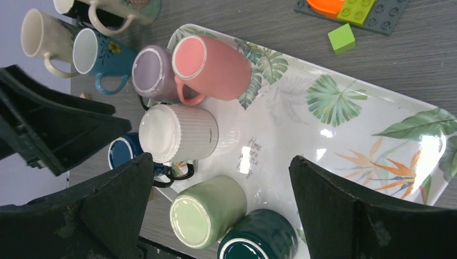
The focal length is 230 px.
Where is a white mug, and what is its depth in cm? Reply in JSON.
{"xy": [48, 34], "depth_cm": 43.9}
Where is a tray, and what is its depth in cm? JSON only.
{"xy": [375, 135], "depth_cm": 28.3}
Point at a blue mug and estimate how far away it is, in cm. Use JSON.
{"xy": [103, 58], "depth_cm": 41.6}
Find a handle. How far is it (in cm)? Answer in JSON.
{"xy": [192, 102], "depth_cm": 35.2}
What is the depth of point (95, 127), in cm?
23.9
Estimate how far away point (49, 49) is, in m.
0.45
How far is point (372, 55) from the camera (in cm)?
28.7
